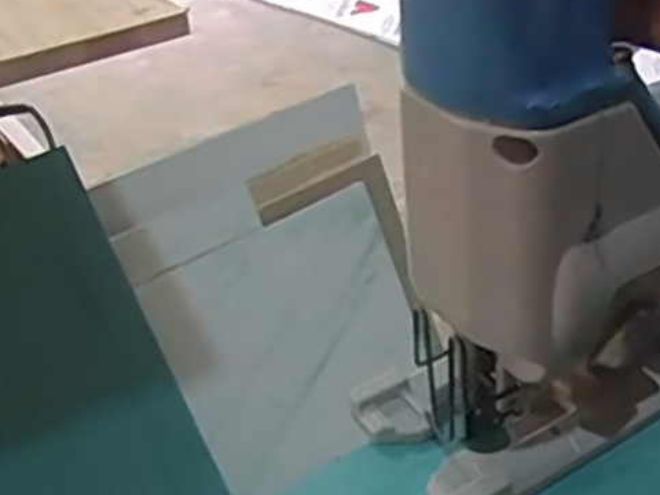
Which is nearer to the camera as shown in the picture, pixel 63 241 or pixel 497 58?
pixel 497 58

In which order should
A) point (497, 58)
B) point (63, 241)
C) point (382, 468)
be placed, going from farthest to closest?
point (63, 241) > point (382, 468) > point (497, 58)

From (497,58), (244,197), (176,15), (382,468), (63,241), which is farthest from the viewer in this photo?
(244,197)

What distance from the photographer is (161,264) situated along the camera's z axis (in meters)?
1.113

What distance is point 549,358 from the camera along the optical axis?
10.55 inches

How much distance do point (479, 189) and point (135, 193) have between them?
920mm

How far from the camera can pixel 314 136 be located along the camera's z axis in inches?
49.17

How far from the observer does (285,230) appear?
1.189 m

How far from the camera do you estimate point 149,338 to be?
3.559 ft

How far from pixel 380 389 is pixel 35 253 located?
765 mm

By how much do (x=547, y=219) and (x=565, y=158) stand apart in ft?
0.060

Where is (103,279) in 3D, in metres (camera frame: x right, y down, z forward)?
(-0.255, 0.035, 1.065)

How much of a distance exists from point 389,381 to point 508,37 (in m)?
0.154

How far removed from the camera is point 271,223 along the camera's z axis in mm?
1193

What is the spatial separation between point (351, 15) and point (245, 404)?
5.896 feet

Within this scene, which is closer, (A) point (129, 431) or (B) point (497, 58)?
(B) point (497, 58)

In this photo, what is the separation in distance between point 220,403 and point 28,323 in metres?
0.259

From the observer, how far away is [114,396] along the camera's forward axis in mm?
1048

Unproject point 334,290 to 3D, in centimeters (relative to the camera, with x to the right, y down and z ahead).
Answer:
(0.8, 5.7, 122.2)

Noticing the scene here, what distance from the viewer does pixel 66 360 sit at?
3.377 feet

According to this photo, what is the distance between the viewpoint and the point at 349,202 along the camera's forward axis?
1.230 metres

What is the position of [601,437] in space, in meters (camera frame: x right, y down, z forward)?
(0.094, 0.066, 0.309)
